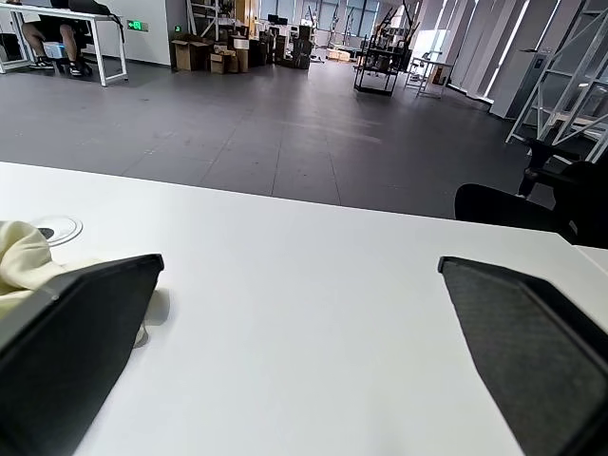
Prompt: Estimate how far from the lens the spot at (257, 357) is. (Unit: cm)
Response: 22.1

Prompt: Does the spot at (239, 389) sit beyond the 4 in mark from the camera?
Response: yes

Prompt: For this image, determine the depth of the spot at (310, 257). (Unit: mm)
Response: 329

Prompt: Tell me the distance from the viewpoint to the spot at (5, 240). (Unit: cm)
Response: 22.8

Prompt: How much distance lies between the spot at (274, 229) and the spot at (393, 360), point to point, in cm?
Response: 20.3

